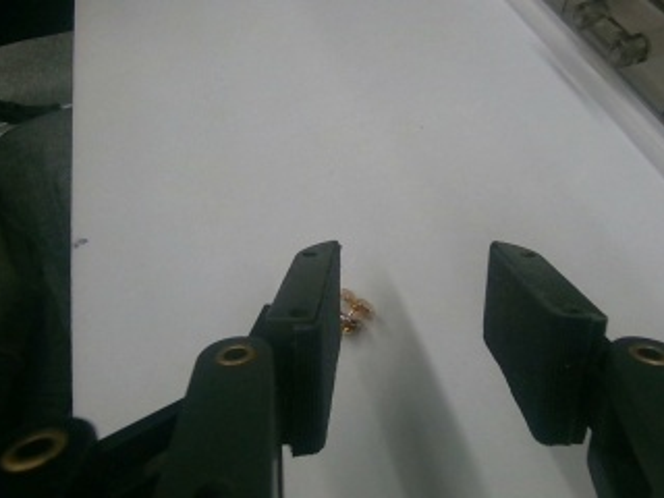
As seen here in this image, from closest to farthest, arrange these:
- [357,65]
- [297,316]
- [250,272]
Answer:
1. [297,316]
2. [250,272]
3. [357,65]

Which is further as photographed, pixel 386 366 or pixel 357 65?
pixel 357 65

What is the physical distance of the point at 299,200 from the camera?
169mm

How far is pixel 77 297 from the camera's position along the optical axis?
0.531ft

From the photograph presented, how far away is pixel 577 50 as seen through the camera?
19.0cm

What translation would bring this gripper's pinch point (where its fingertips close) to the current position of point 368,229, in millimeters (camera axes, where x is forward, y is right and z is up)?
(46, -4, 15)

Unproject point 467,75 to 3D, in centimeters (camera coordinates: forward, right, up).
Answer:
(19.0, 5.9, 7.5)

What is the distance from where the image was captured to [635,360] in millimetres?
60

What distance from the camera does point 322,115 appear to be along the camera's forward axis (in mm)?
189

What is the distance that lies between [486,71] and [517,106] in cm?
2.4

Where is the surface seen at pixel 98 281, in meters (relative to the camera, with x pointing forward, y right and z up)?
(0.164, -0.082, -0.011)

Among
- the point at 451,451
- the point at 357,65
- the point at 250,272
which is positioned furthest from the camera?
the point at 357,65

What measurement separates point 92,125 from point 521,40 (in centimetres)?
19.5

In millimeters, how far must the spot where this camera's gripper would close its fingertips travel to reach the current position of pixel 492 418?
49

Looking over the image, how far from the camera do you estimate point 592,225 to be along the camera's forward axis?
5.77 inches

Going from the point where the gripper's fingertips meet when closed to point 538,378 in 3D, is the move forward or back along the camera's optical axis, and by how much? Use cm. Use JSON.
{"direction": "back", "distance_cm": 4.0}

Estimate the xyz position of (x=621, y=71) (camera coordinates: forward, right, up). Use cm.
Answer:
(17.3, 11.7, 7.2)

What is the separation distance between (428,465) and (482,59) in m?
0.166

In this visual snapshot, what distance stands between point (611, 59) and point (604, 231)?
71 millimetres

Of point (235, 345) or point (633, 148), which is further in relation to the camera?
point (633, 148)

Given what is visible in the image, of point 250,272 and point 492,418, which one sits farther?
point 250,272

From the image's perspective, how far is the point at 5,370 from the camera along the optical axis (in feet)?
0.661

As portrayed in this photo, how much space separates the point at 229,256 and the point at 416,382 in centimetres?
7.7

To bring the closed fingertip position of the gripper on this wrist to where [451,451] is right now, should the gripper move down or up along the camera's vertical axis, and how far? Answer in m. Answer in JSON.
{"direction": "down", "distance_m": 0.047}

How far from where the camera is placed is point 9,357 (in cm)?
20.4

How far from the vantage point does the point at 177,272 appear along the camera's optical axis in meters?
0.161

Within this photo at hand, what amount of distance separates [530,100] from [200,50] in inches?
6.09
